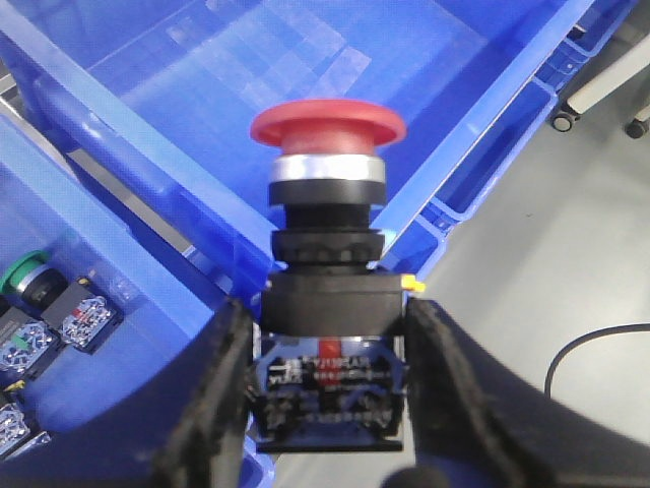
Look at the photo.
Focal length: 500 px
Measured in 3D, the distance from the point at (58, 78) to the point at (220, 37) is 0.265 m.
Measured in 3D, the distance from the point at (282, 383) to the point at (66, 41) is 0.411 m.
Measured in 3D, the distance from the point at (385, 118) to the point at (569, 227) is 1.517 m.
